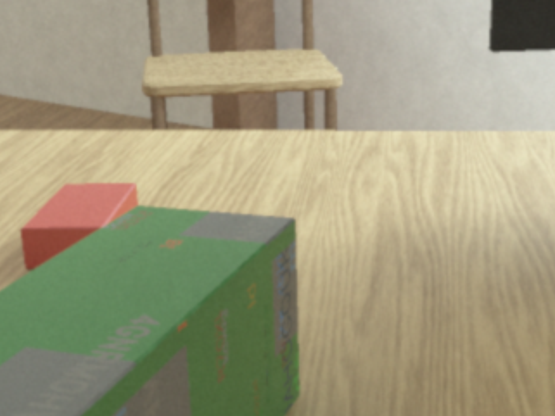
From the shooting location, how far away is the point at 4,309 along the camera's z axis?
0.31 meters

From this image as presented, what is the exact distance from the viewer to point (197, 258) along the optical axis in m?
0.35

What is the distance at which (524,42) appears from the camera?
26.44 inches

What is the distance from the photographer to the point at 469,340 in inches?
17.96

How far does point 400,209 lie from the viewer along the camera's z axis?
64.9cm
